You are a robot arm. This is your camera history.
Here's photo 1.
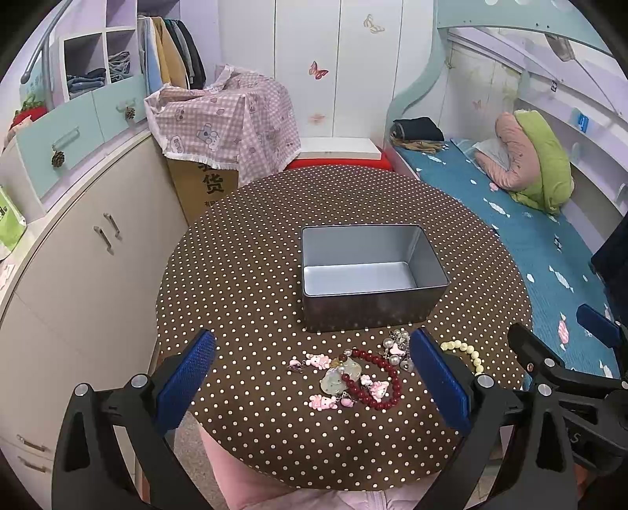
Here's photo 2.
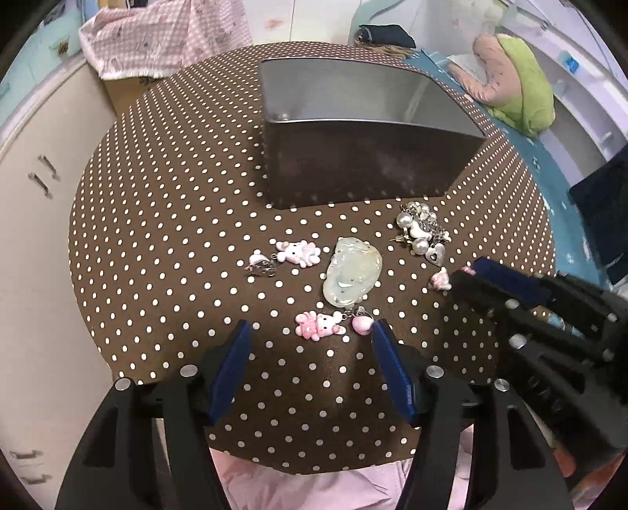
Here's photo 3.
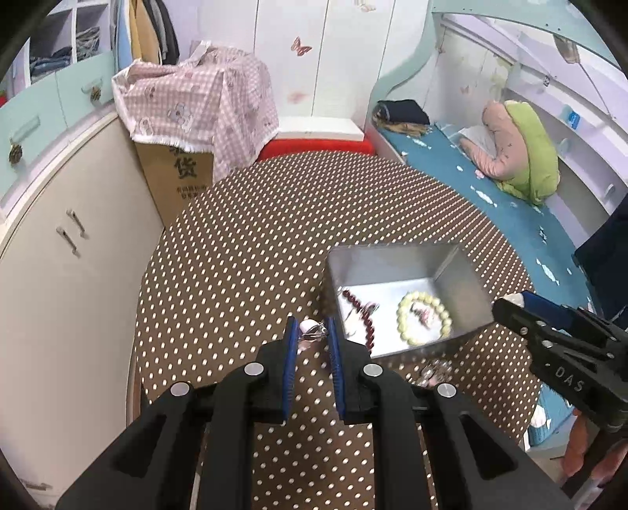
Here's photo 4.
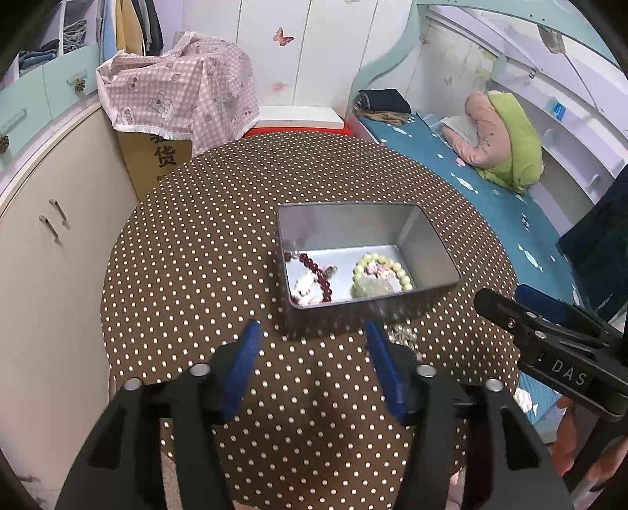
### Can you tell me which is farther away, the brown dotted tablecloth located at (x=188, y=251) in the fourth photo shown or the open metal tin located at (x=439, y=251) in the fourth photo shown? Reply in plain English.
My answer is the brown dotted tablecloth.

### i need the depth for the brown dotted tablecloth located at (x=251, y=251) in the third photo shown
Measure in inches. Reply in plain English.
The camera is 11.0 inches from the brown dotted tablecloth located at (x=251, y=251) in the third photo shown.

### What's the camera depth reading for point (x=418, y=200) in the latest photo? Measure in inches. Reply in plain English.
13.7 inches.

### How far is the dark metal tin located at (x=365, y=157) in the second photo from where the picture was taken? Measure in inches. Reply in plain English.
The camera is 4.9 inches from the dark metal tin located at (x=365, y=157) in the second photo.

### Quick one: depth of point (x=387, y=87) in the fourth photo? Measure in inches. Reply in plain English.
About 51.7 inches.

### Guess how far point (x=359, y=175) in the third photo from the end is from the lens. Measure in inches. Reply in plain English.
Approximately 5.5 inches.

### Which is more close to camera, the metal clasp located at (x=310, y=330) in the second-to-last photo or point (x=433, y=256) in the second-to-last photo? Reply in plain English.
It looks like the metal clasp located at (x=310, y=330) in the second-to-last photo is nearer.

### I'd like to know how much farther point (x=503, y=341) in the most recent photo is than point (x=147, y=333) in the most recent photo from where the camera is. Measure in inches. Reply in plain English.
Point (x=503, y=341) in the most recent photo is 1.5 inches farther back.

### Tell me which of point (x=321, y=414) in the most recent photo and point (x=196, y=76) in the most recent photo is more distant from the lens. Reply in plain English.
I think point (x=196, y=76) in the most recent photo.

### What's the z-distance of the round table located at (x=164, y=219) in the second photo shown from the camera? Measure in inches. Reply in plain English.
Estimated at 5.7 inches.

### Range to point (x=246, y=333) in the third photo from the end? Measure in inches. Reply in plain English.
Looks like 4.2 inches.

